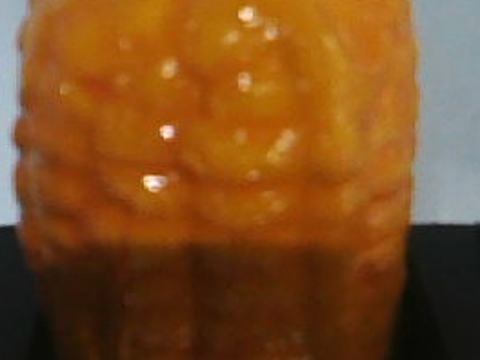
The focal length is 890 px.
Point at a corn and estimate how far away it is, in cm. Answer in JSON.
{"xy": [217, 124], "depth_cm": 8.4}
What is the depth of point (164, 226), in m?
0.09
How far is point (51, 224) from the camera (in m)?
0.09
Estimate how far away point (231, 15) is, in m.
0.08
